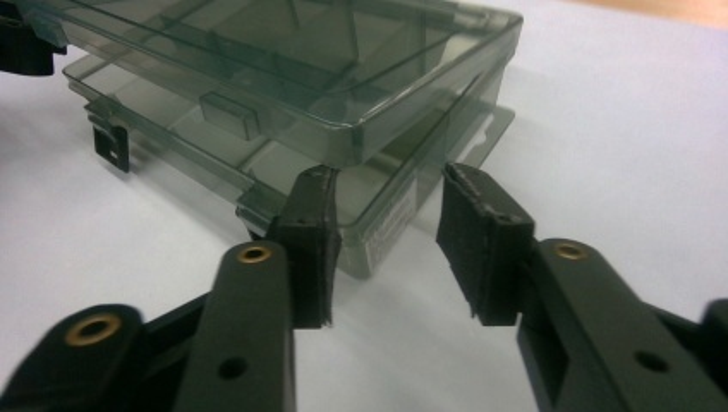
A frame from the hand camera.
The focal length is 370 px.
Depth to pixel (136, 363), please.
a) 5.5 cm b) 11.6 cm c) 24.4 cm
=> a)
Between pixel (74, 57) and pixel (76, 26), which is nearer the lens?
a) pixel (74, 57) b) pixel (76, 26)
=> b)
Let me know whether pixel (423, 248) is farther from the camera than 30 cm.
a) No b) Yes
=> a)
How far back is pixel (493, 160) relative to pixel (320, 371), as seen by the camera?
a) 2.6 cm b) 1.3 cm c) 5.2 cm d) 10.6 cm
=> c)
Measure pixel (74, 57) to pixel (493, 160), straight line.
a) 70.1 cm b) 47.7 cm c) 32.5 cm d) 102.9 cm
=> c)
